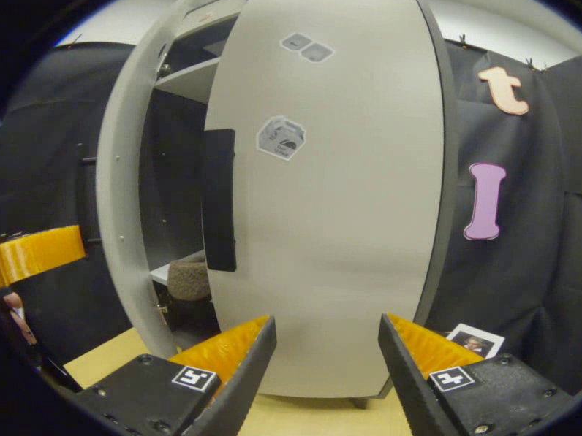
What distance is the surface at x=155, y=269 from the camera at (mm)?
438 mm
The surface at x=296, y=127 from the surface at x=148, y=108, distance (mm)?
386 mm
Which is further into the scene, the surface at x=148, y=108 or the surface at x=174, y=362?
the surface at x=148, y=108
